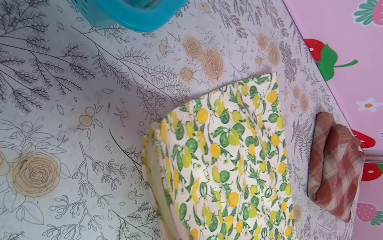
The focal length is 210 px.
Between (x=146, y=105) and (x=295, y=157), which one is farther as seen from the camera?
(x=295, y=157)

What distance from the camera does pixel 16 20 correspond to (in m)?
0.201

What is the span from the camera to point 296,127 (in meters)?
0.480

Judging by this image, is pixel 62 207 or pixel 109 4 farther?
pixel 62 207

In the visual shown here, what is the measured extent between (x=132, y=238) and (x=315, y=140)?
468 mm

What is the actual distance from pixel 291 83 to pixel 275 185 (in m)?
0.215

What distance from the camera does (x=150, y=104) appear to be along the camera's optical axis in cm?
27.1

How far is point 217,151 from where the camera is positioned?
314 millimetres

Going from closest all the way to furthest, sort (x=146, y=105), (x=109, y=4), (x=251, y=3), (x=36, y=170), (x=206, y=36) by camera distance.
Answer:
(x=109, y=4), (x=36, y=170), (x=146, y=105), (x=206, y=36), (x=251, y=3)

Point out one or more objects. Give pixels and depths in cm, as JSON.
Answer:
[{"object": "lemon skirt", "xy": [231, 179], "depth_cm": 32.5}, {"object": "blue basket", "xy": [106, 11], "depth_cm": 14.6}, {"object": "table", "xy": [27, 112], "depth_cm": 19.7}, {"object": "folded plaid skirt", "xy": [334, 165], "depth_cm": 48.8}]

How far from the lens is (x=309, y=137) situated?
0.515 meters

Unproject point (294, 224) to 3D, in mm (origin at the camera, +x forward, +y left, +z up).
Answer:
(429, -220, -209)

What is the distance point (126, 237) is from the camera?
9.26 inches

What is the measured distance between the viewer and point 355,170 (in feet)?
1.933

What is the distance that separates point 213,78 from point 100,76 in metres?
0.169

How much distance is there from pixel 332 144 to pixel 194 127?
0.406 metres

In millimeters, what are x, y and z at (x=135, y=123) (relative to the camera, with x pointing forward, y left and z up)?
(257, 67, -6)

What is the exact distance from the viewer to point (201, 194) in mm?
285
